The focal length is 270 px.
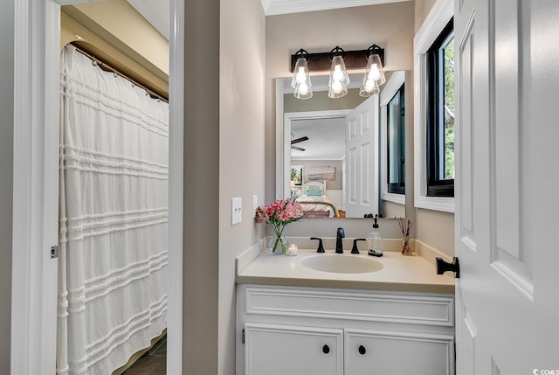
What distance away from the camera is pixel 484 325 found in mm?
613

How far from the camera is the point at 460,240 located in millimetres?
835

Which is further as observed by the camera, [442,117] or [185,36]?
[442,117]

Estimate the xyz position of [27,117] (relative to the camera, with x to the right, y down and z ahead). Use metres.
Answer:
(-1.10, -0.31, 1.19)

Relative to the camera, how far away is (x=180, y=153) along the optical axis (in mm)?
1104

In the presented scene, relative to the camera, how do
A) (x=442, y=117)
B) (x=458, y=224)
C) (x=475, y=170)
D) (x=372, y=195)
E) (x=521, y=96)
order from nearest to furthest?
(x=521, y=96) → (x=475, y=170) → (x=458, y=224) → (x=442, y=117) → (x=372, y=195)

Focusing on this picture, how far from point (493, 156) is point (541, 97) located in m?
0.21

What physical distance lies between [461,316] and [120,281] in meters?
1.98

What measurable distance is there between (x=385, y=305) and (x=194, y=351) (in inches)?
32.8

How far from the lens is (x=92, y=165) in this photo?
5.55 ft

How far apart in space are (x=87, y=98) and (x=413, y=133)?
2043mm

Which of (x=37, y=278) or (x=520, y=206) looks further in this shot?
(x=37, y=278)

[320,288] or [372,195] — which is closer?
[320,288]

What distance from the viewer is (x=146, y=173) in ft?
7.16

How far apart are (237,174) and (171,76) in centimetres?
50

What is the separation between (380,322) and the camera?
47.3 inches

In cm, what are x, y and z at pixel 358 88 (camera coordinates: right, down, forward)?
(56, -69, 192)

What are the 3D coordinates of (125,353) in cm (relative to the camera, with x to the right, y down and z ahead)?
(-107, 115, 189)

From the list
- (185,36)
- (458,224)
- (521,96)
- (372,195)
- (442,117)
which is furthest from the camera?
(372,195)

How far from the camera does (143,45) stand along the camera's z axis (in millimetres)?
1957

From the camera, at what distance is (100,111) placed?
174 centimetres

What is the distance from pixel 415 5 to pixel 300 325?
6.74ft

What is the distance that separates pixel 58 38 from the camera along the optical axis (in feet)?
4.23
